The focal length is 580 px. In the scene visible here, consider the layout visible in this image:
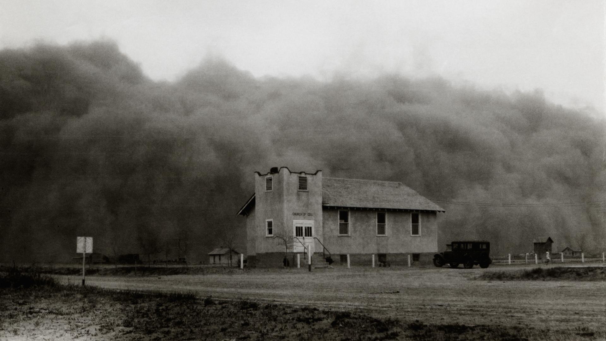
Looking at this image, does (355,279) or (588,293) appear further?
(355,279)

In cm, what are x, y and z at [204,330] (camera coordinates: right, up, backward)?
(-185, -301, -1087)

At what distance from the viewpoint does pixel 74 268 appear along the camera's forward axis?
1759 inches

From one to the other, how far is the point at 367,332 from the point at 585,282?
13.6 m

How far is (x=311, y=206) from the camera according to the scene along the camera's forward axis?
133ft

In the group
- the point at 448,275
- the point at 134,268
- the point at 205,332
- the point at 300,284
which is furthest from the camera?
the point at 134,268

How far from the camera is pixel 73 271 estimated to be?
138 feet

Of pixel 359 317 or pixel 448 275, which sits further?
pixel 448 275

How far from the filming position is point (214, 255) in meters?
67.4

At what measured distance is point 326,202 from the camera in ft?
137

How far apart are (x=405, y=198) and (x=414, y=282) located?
2512 centimetres

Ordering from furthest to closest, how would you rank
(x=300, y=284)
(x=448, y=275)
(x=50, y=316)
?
(x=448, y=275) → (x=300, y=284) → (x=50, y=316)

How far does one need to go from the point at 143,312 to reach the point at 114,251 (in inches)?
2117

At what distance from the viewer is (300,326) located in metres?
10.7

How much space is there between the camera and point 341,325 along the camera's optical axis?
10.6m

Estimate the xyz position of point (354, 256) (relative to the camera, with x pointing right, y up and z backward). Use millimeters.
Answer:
(3753, -6270, -42188)

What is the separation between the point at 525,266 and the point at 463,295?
83.2 ft

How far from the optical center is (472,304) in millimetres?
13445

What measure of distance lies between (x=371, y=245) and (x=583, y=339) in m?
34.7

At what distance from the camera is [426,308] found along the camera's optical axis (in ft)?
42.1

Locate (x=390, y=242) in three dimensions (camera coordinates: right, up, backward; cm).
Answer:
(672, -547, -4409)

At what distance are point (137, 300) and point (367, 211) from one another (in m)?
29.1

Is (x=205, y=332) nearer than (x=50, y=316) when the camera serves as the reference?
Yes
